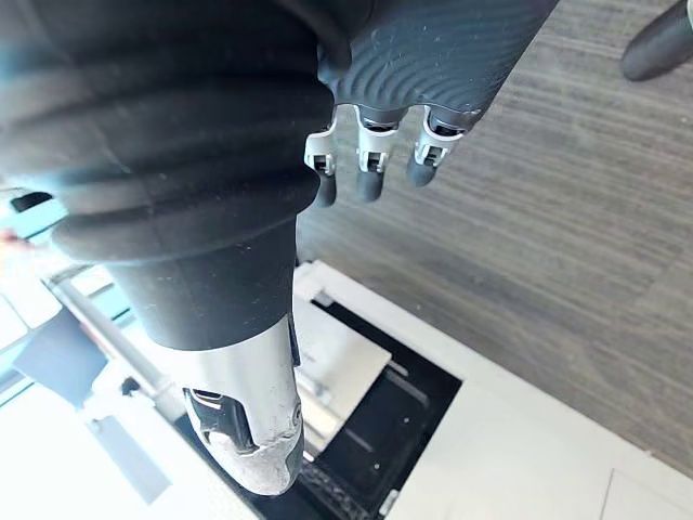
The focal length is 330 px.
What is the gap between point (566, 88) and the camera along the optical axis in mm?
567

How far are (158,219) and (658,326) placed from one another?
98.8 cm

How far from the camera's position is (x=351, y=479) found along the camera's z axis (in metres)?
0.86

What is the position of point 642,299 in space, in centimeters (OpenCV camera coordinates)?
(65.2, 5.7, 69.3)

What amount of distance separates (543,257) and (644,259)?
0.18 metres

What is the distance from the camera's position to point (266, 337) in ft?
0.21

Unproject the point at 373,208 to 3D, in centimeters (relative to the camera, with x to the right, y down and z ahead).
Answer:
(11.5, -20.3, 103.9)

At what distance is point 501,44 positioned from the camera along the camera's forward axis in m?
0.07

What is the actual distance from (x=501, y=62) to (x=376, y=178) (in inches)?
3.83

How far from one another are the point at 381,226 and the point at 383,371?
464 millimetres

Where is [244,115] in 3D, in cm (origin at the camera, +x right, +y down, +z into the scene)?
(-1.3, -2.2, 4.7)

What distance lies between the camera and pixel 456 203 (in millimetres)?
842

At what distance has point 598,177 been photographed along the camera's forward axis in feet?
2.02

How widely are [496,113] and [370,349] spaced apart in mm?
757

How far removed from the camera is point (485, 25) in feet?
0.22

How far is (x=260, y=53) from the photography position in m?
0.05

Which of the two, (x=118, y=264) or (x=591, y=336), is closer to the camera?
(x=118, y=264)

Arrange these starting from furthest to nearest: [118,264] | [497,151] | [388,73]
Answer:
[497,151], [388,73], [118,264]

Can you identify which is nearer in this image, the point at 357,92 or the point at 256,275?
the point at 256,275

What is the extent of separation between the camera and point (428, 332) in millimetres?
1155

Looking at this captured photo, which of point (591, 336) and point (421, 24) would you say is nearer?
point (421, 24)

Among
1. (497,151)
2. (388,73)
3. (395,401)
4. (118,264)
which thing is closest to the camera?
(118,264)

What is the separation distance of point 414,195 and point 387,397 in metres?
0.60
